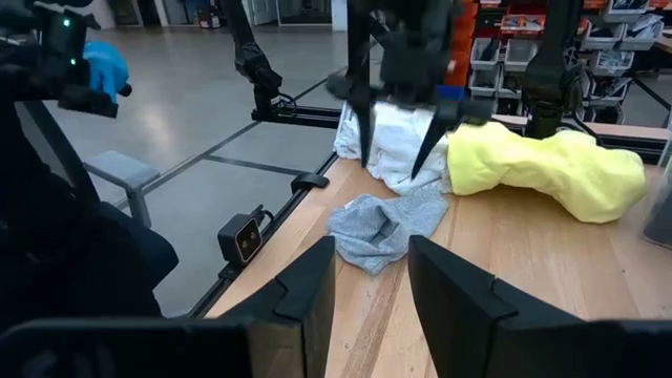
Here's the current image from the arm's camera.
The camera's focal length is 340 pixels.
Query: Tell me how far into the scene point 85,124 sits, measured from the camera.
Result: Roughly 3.21 metres from the viewpoint.
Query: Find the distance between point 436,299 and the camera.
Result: Around 0.08 metres.
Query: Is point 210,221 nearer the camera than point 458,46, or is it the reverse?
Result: Point 210,221 is closer.
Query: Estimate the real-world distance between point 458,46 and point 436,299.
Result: It's about 2.68 metres.
